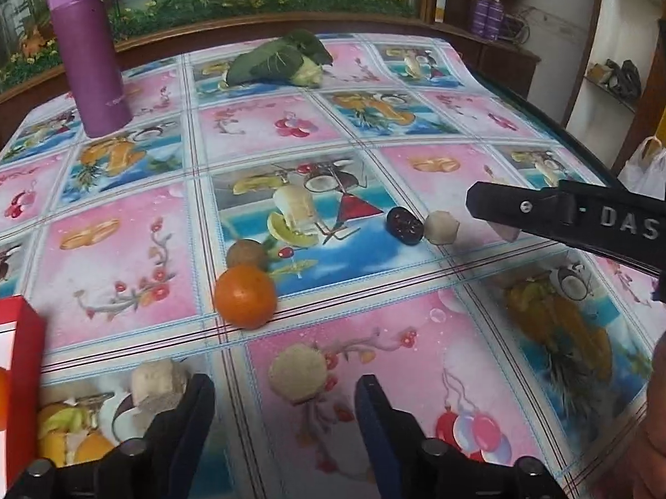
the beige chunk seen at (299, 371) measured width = 2.6cm.
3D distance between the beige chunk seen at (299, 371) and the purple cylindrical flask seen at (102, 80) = 37.1cm.
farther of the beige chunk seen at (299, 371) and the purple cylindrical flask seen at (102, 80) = The purple cylindrical flask.
